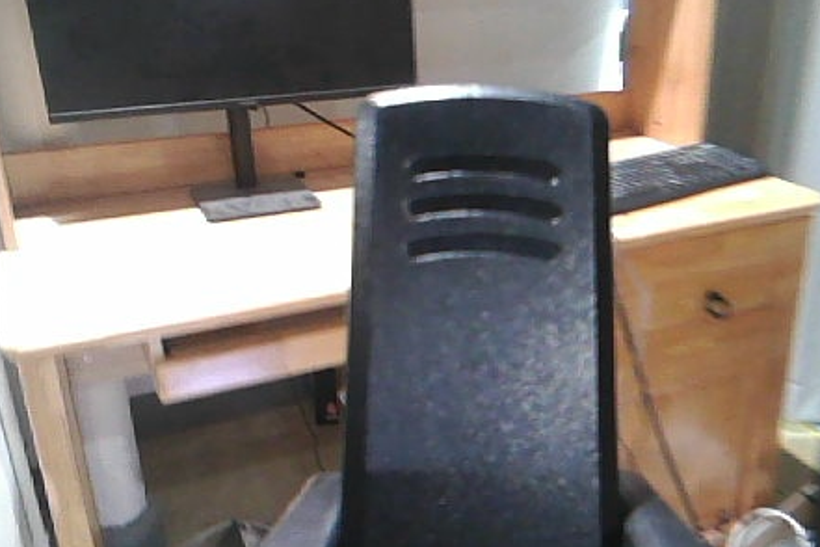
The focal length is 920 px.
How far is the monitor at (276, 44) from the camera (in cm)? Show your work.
Actual span ≈ 51.6 cm
Opposite edges: (34, 44), (413, 44)
Apparent span = 413 - 34 = 379 px
Depth = focal length · actual span / apparent span = 920 · 51.6 / 379 = 125.3 cm
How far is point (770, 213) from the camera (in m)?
1.382
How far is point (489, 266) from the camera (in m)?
0.117
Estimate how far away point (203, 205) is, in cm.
137.3
